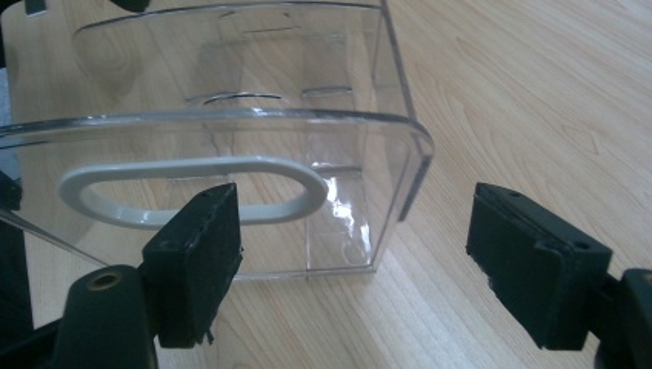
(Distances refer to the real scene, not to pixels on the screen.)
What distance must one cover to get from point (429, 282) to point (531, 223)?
0.138 meters

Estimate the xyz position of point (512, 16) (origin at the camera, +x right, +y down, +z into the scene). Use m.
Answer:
(0.186, -0.166, 0.329)

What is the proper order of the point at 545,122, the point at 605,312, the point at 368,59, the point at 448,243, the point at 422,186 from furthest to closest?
the point at 368,59 → the point at 545,122 → the point at 422,186 → the point at 448,243 → the point at 605,312

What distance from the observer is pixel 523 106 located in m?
0.269

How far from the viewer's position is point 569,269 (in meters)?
0.064

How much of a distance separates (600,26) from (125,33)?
47.0cm

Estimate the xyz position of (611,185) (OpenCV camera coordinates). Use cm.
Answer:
(19.8, 0.1, 23.0)

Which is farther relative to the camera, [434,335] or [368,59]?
[368,59]

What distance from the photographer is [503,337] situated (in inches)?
7.27

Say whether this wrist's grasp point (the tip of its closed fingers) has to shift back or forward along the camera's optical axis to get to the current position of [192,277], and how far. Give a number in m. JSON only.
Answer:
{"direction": "back", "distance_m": 0.047}

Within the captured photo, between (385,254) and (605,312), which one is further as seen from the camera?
(385,254)

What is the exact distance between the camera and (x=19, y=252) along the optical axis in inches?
9.28

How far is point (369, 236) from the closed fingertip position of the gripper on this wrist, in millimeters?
111

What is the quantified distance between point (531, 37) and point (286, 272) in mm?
309

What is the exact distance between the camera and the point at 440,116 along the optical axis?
26.8 cm

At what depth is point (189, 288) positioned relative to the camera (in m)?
0.064

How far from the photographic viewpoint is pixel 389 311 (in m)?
0.194

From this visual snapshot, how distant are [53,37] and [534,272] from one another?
461 mm

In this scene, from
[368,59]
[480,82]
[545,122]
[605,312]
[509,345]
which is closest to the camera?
[605,312]

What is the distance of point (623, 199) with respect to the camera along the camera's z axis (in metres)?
0.224

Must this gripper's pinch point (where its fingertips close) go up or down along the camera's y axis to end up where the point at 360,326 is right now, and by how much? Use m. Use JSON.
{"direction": "down", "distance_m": 0.075}

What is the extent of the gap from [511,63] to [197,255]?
12.63 inches

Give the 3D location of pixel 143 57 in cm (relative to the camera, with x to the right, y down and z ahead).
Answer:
(-17.6, -12.2, 32.1)

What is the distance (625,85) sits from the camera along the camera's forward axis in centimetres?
27.6

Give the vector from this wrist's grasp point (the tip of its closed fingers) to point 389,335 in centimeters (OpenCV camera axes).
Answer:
(2.7, 7.9, 7.5)

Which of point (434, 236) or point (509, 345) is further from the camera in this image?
point (434, 236)

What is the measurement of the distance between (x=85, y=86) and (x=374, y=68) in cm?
26.5
